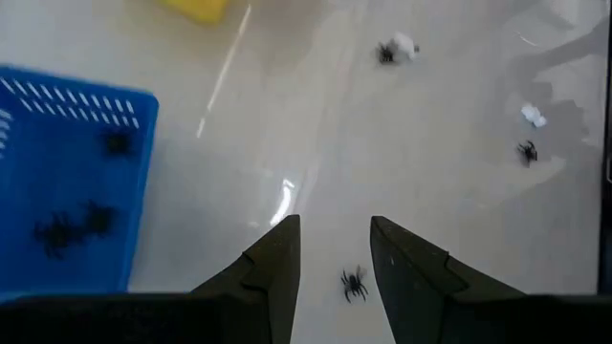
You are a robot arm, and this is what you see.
shift to point the gripper at the black spider at 58,234 (millimeters; count right and down as positive) = [-195, +63]
the blue basket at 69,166 forward offset from the fingertips along the tool axis (millimeters) = 125
the blue basket left/right from fingers (millimeters; positive means right) = -193
forward gap from the fingertips along the tool axis to the black spider at 58,234 (millimeters) = 100
